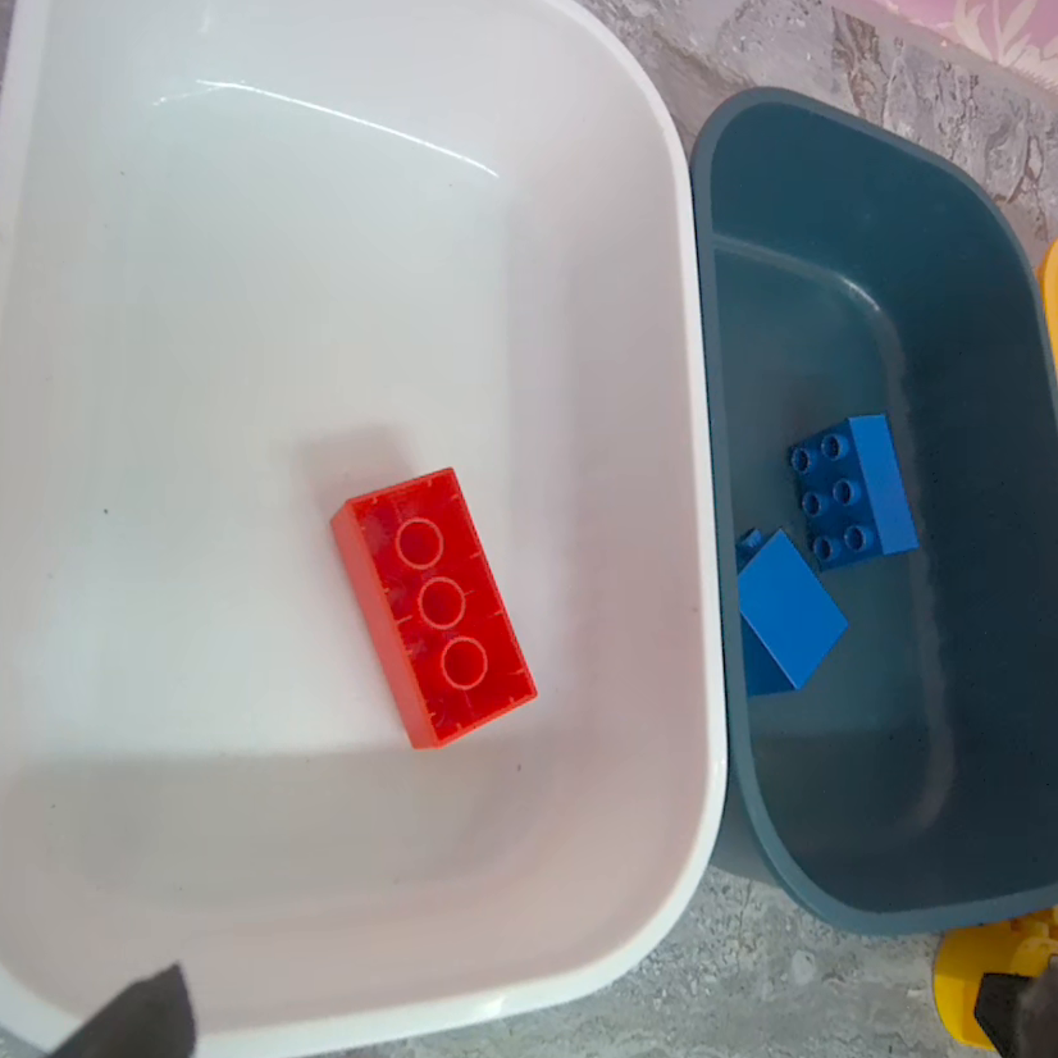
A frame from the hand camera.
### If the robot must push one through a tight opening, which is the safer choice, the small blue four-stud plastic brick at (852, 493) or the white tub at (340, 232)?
the small blue four-stud plastic brick

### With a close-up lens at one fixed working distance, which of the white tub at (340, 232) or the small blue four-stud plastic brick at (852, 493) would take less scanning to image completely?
the small blue four-stud plastic brick

